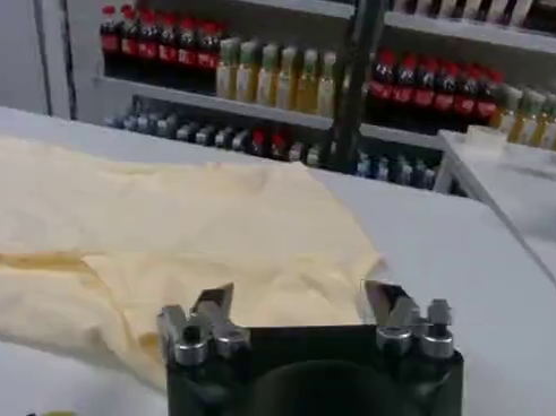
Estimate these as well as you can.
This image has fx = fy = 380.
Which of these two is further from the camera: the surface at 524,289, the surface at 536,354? surface at 524,289
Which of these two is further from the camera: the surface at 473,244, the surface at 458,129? surface at 458,129
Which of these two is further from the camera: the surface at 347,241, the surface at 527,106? surface at 527,106
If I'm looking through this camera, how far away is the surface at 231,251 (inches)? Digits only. 14.2
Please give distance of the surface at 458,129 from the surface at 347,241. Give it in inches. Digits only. 42.0
